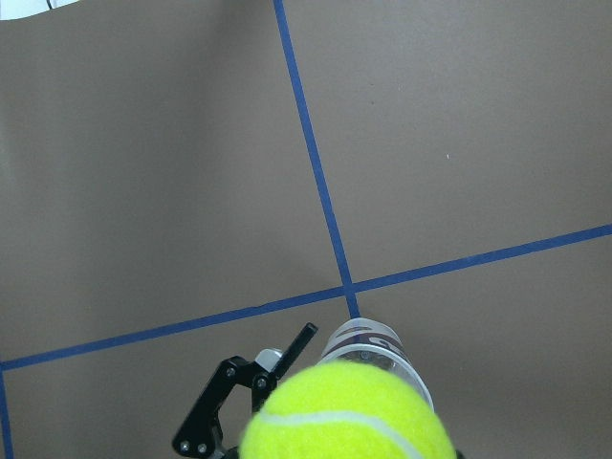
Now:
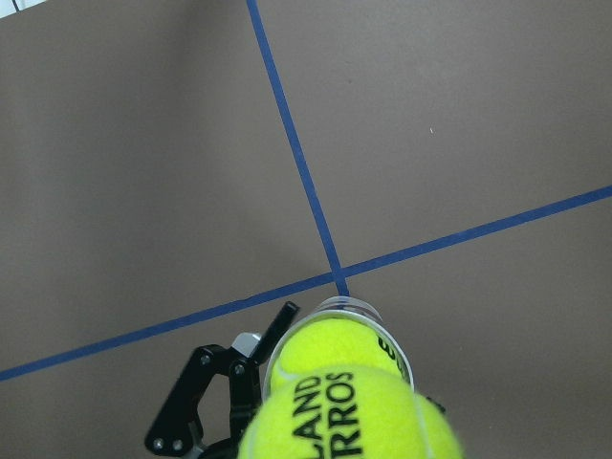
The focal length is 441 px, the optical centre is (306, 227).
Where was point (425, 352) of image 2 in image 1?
[427, 369]
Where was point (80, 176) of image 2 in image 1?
[106, 176]
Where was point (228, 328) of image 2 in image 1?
[242, 332]
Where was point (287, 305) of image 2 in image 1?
[307, 327]
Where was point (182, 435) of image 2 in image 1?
[206, 439]
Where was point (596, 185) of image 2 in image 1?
[603, 220]
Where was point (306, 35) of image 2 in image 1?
[333, 55]
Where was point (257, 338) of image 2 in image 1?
[279, 354]
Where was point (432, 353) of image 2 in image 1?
[434, 370]
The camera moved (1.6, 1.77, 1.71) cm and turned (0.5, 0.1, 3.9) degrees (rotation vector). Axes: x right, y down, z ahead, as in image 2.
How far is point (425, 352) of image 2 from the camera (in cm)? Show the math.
Match in image 1: (427, 369)
Lens distortion: small
Without the rotation = (427, 369) rotated by (-0.5, -0.1, -3.9) degrees = (436, 365)
Shift in y = 365 - 352 = 13 px
Pixels from centre = 365 - 227 = 138 px
Depth = (focal length * move down - pixels from centre * move ahead) / shift = (441 * 1.77 - 138 * 1.71) / 13 = (780.57 - 235.98) / 13 = 544.59 / 13 = 41.9 cm
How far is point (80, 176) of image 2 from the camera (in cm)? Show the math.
Match in image 1: (106, 176)
Lens distortion: small
Without the rotation = (106, 176) rotated by (-0.5, -0.1, -3.9) degrees = (102, 194)
Shift in x = 102 - 80 = 22 px
Pixels from centre = 102 - 306 = -204 px
Depth = (focal length * move right - pixels from centre * move ahead) / shift = (441 * 1.6 - (-204) * 1.71) / 22 = (705.6 - (-348.84)) / 22 = 1054.44 / 22 = 47.9 cm
